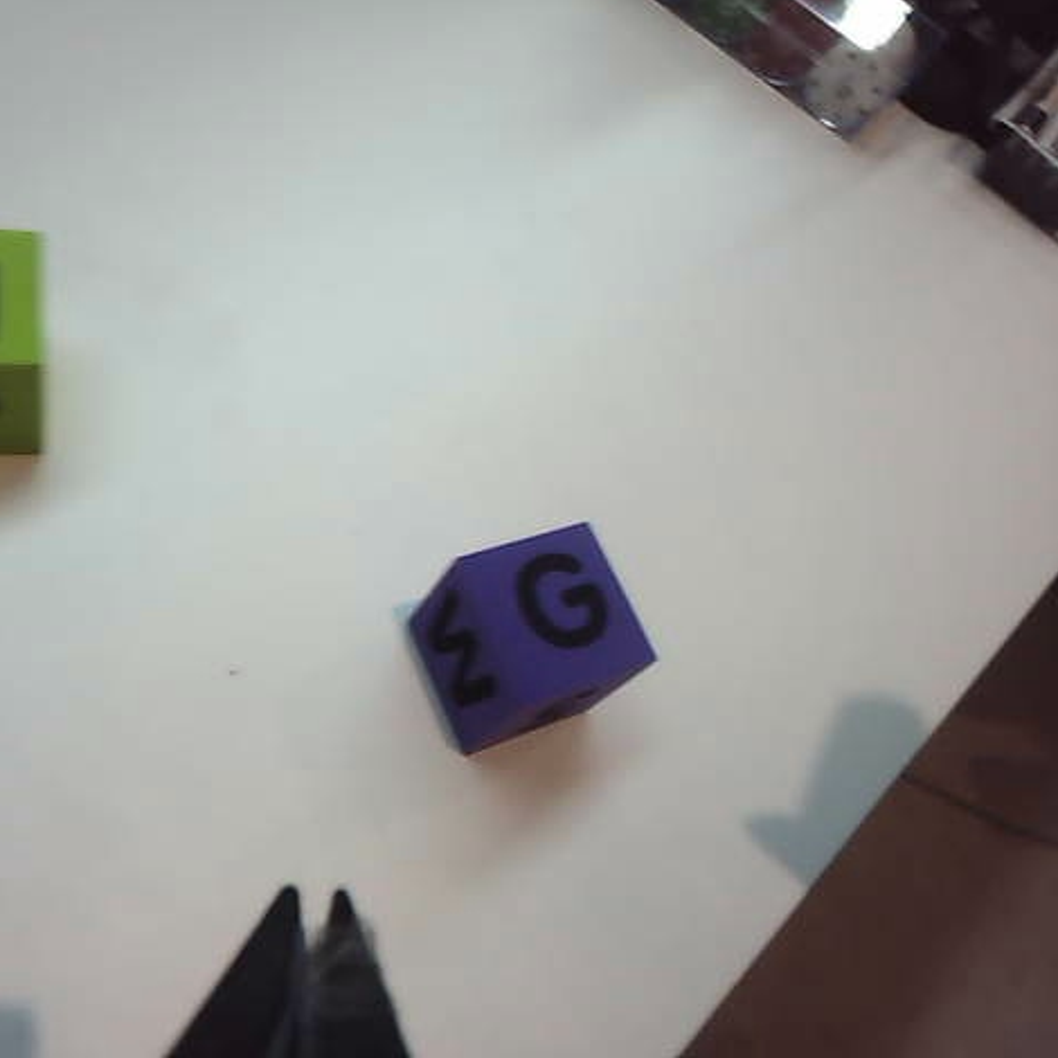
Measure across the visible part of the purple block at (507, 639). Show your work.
Actual size ≈ 7.0 cm
Edges: (428, 674), (622, 590)
Size in pixels = √((622 - 428)² + (674 - 590)²) = 211 px
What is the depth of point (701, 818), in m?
0.348
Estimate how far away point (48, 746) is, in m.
0.298
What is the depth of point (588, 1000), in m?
0.308
